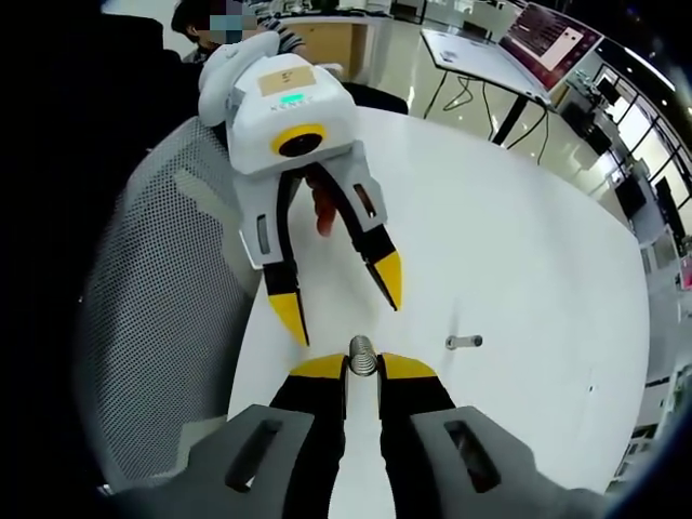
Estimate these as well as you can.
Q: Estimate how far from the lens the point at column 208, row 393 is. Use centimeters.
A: 21.0
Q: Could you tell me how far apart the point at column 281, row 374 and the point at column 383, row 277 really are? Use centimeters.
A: 15.6
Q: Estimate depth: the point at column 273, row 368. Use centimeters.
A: 21.3
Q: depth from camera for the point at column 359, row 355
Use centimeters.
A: 12.0
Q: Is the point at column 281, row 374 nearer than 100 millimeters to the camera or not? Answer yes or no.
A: No
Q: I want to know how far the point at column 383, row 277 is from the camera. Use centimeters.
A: 16.5
